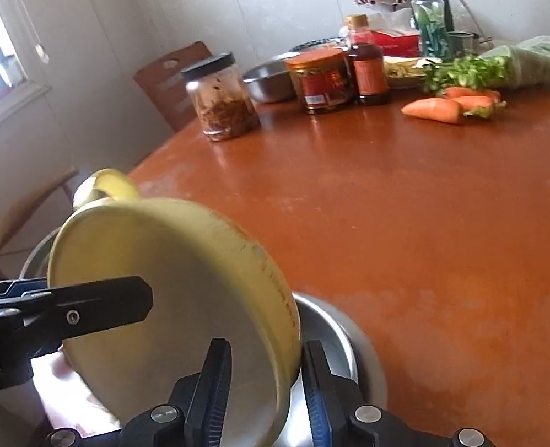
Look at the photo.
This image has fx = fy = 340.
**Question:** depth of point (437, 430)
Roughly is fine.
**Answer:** I'd say 15 cm.

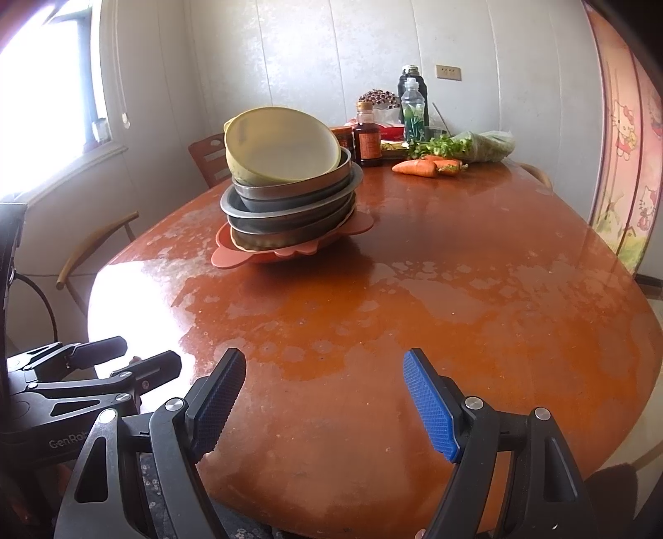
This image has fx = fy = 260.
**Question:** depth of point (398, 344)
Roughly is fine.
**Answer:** I'd say 16 cm.

